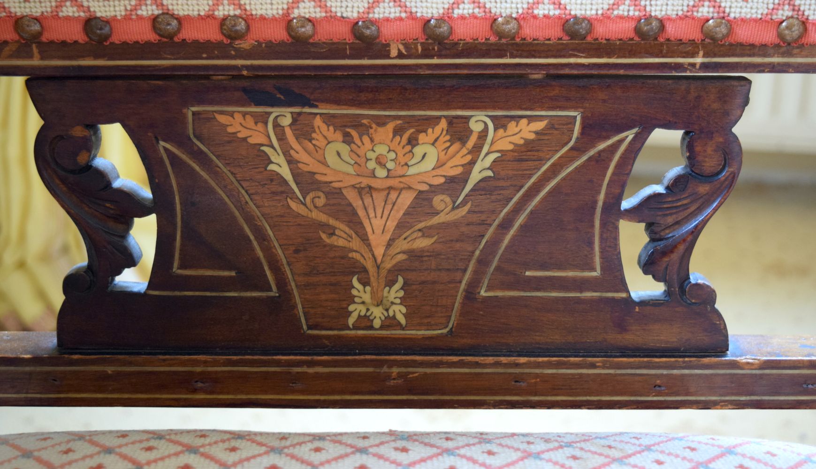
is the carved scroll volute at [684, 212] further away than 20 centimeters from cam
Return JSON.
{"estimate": true}
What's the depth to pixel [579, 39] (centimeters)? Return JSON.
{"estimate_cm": 38.7}
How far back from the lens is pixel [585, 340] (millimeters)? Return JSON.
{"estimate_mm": 436}
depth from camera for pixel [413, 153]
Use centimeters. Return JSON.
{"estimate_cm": 41.3}
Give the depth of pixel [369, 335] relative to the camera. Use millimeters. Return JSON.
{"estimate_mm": 437}
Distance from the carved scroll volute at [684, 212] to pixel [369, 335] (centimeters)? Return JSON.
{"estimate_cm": 12.8}
